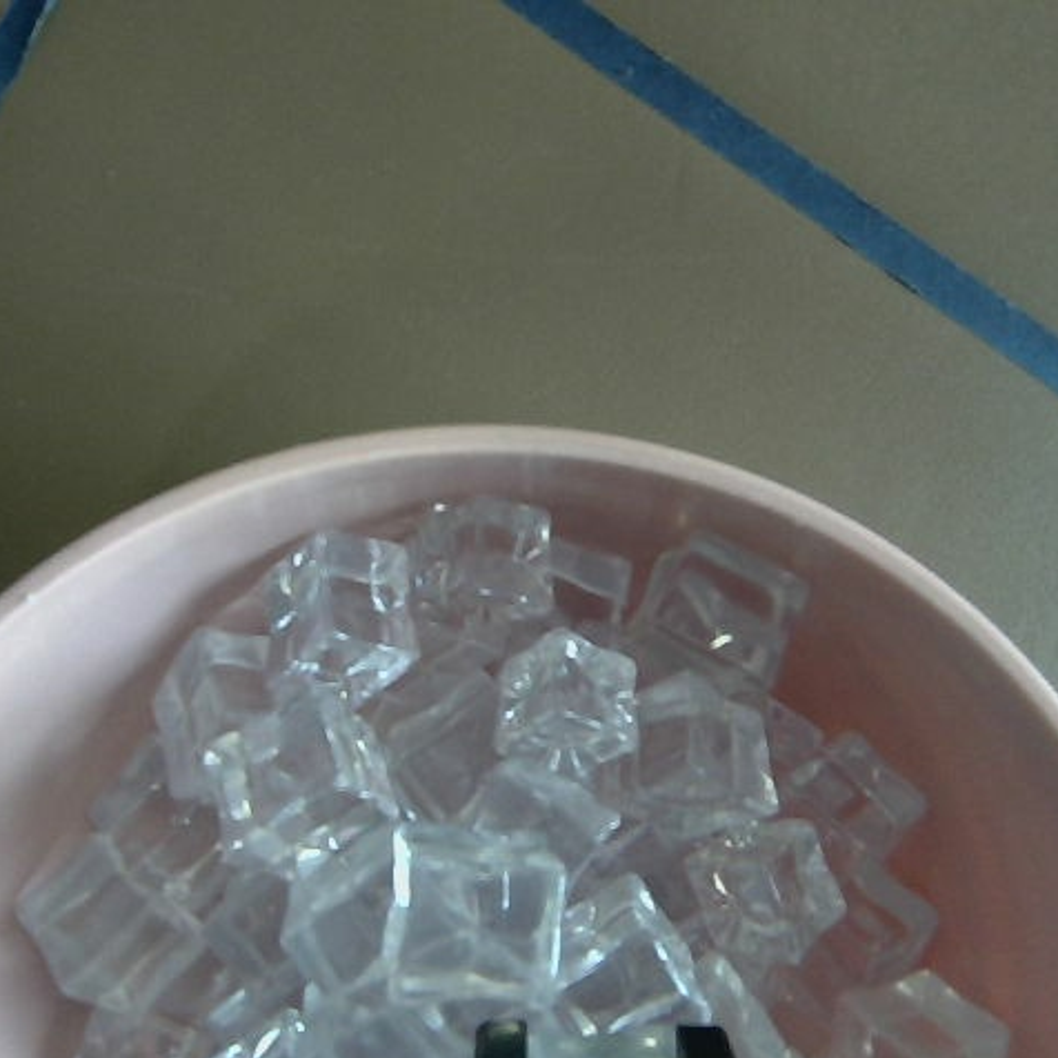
**Question:** I'm curious how wide the ice located at column 478, row 901 is. Give it in mm.
**Answer:** About 26 mm.

**Question:** Camera distance of the ice located at column 478, row 901, in mm?
**Answer:** About 156 mm.

